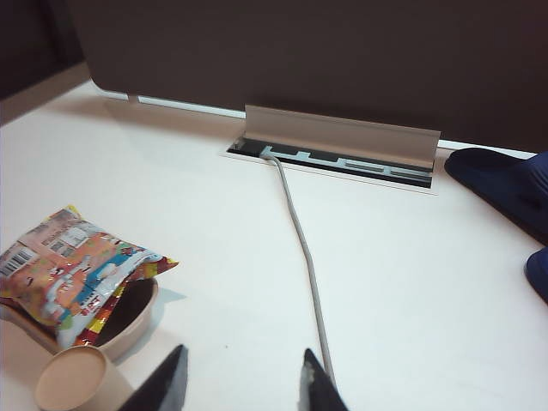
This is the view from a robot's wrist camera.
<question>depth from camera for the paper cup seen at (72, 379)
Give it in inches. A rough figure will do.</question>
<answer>about 12 inches</answer>
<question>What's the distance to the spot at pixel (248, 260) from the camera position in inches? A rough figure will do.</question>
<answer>about 20 inches</answer>
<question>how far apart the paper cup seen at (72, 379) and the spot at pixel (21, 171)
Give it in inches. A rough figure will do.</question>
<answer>about 22 inches</answer>
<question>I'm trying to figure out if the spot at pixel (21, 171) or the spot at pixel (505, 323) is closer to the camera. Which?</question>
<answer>the spot at pixel (505, 323)</answer>
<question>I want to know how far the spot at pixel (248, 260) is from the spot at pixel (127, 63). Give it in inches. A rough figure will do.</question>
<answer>about 23 inches</answer>
